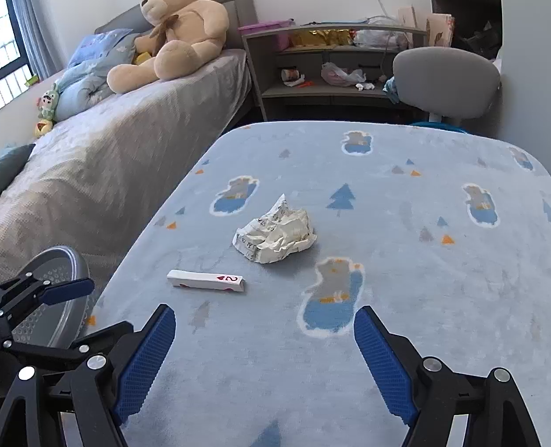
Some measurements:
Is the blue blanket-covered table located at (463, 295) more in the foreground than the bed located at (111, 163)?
yep

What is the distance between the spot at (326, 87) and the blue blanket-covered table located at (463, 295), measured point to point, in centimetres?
117.4 cm

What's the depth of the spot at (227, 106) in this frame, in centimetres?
125.4 cm

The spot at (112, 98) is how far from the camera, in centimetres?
115.6 cm

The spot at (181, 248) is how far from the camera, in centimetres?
32.0 cm

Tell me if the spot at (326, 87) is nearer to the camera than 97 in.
yep

